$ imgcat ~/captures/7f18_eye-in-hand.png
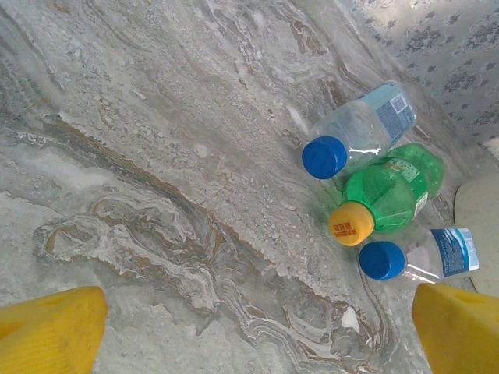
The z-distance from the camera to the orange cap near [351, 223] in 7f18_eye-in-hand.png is 221 mm.
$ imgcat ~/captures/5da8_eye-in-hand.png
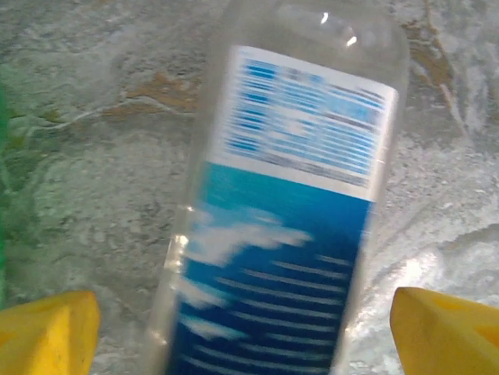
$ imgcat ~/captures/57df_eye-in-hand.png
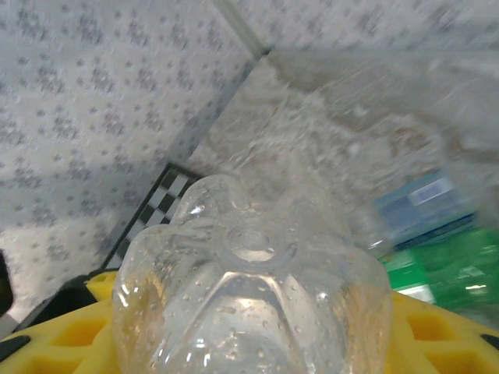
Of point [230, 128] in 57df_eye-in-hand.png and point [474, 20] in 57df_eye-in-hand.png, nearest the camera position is point [474, 20] in 57df_eye-in-hand.png.
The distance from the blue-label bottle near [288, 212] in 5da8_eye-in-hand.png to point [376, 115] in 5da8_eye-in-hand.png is 30 mm.
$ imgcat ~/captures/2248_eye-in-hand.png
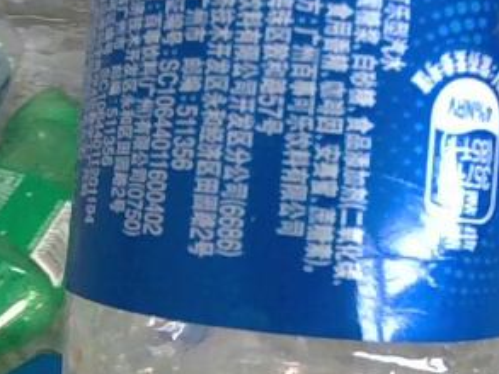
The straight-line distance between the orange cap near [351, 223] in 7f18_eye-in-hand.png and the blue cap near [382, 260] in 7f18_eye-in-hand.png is 44 mm.
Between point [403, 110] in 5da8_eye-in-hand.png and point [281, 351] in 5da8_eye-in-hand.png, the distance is 105 mm.
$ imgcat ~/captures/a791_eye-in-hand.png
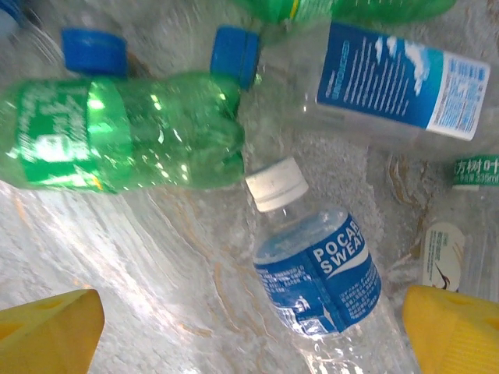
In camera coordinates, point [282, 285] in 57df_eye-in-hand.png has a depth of 63 mm.
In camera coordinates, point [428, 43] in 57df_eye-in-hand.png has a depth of 458 mm.
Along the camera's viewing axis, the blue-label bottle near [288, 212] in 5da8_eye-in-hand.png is 77 mm out.
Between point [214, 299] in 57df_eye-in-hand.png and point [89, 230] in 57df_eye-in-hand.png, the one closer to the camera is point [214, 299] in 57df_eye-in-hand.png.
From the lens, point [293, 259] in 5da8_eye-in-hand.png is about 77 mm away.
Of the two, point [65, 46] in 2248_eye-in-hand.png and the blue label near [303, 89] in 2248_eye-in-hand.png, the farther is point [65, 46] in 2248_eye-in-hand.png.
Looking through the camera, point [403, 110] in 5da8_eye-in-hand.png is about 139 mm away.
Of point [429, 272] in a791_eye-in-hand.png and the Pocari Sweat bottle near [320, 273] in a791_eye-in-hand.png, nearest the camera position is the Pocari Sweat bottle near [320, 273] in a791_eye-in-hand.png.
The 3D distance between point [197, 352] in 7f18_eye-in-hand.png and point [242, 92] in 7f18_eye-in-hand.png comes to 193 mm.
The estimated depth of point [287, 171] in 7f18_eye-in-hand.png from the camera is 257 mm.
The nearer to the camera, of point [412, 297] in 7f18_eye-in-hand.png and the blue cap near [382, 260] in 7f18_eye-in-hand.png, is the blue cap near [382, 260] in 7f18_eye-in-hand.png.
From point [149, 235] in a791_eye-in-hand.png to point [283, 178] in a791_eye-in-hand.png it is 98 mm.
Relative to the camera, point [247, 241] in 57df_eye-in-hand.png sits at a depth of 71 mm.
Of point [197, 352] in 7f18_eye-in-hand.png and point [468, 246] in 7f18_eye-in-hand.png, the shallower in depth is point [197, 352] in 7f18_eye-in-hand.png.
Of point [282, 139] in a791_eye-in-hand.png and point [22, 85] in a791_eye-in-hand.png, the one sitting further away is point [282, 139] in a791_eye-in-hand.png.
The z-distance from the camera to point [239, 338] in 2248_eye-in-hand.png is 57 mm.
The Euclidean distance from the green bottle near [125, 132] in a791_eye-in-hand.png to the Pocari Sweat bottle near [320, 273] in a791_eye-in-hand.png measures 112 mm.
